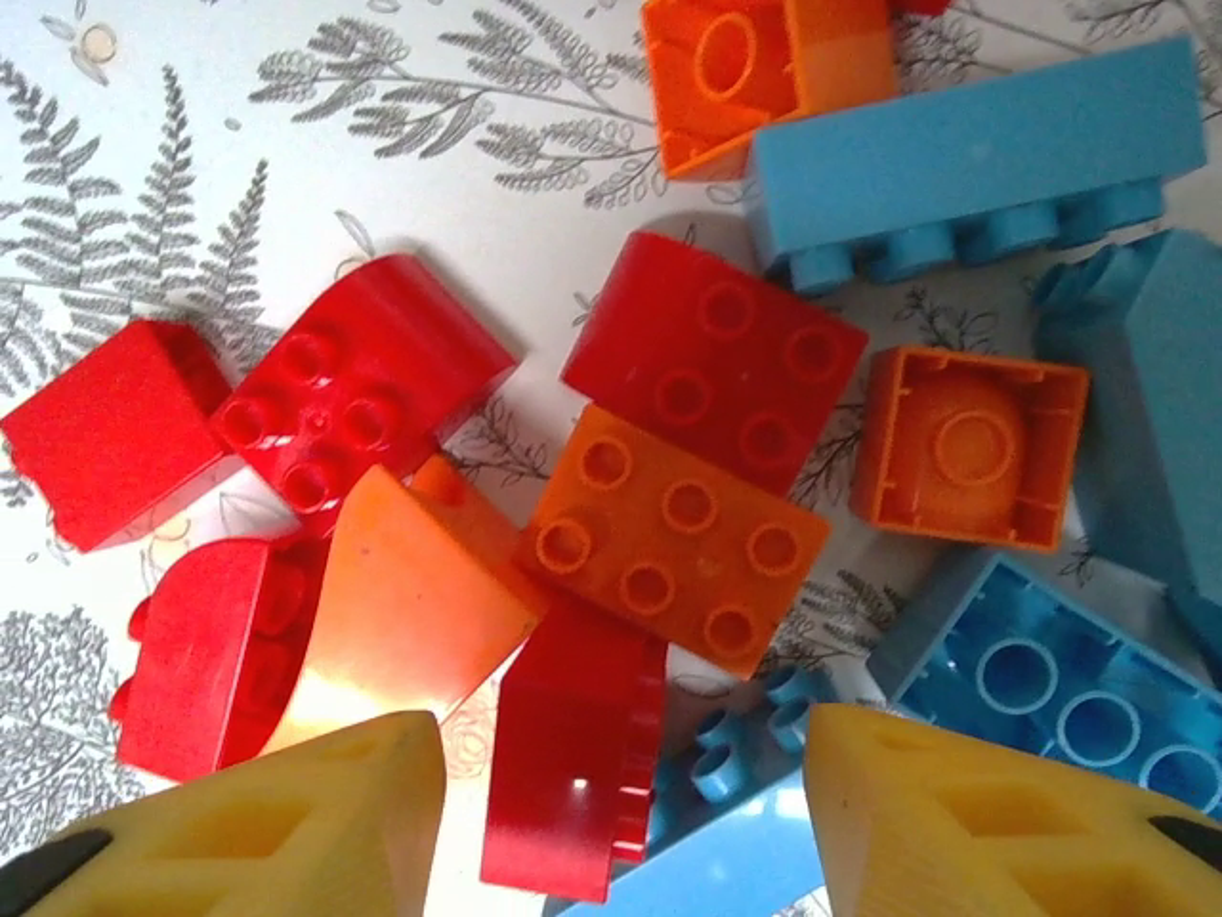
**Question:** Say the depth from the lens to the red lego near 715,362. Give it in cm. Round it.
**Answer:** 13 cm

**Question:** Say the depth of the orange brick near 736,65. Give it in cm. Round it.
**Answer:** 13 cm

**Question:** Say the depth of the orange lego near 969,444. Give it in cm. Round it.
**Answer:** 13 cm

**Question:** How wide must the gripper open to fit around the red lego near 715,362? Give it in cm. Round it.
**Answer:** 3 cm

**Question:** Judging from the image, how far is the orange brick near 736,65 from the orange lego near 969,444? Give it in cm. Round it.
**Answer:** 8 cm

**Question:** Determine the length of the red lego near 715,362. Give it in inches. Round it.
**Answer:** 2 in

